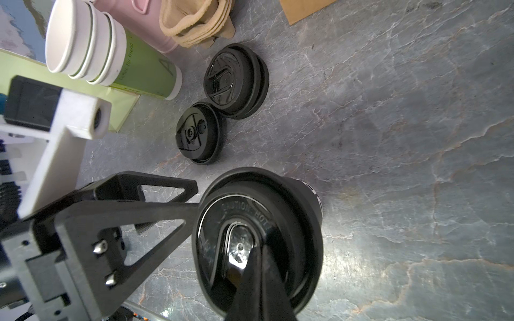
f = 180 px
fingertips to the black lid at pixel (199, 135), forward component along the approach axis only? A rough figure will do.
18 cm.
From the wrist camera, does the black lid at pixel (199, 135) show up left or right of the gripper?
Hmm, left.
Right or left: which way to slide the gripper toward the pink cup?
Left for the pink cup.
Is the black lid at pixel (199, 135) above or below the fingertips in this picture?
The black lid at pixel (199, 135) appears above the fingertips in the picture.
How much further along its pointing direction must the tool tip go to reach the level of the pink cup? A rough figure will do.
27 cm ahead.
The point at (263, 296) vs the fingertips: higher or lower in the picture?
In the picture, the point at (263, 296) appears lower than the fingertips.
